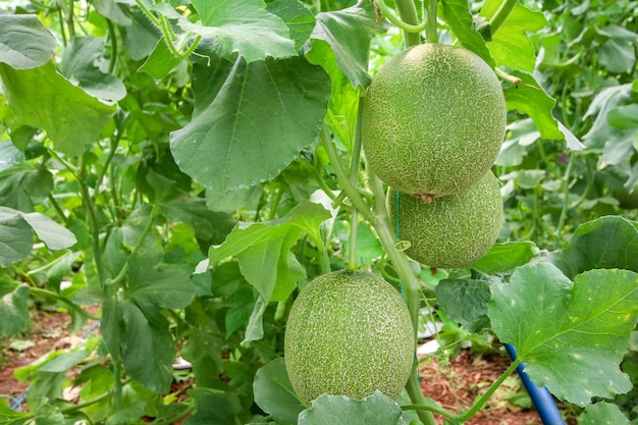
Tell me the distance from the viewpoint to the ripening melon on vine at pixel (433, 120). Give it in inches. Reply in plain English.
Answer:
It's roughly 36.0 inches from the lens.
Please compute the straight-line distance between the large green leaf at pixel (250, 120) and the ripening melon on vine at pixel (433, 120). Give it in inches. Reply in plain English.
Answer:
About 7.0 inches.
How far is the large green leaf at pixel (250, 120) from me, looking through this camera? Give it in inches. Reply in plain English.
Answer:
I'd say 36.0 inches.
